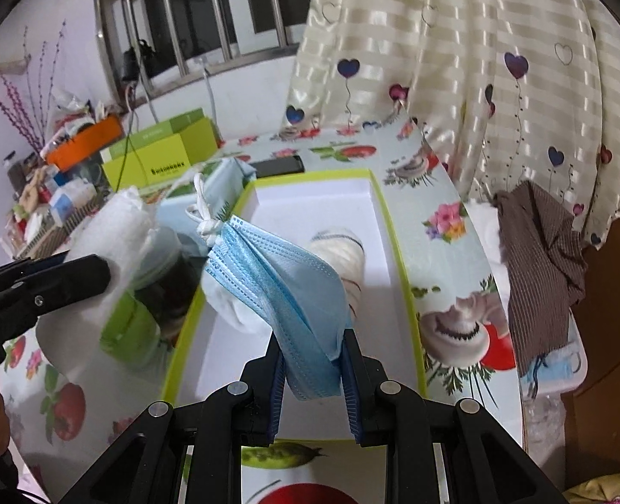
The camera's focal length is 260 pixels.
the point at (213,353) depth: 18 cm
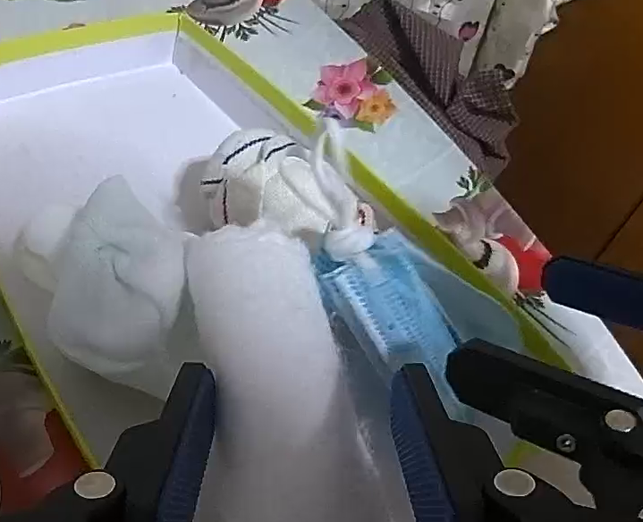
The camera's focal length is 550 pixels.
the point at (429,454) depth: 9 cm
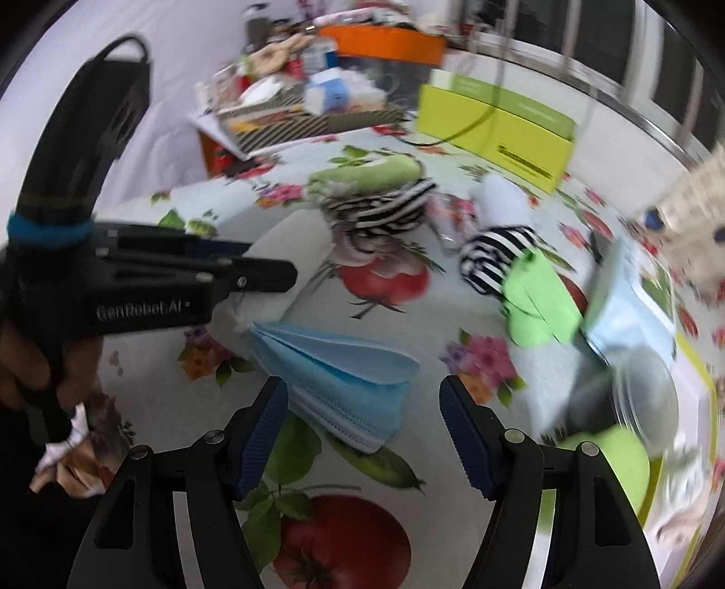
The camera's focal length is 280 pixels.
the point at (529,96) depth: 37 cm
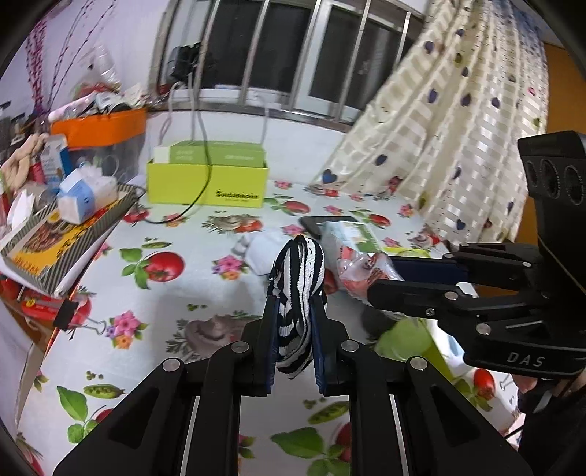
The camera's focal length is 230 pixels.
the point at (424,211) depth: 70 cm
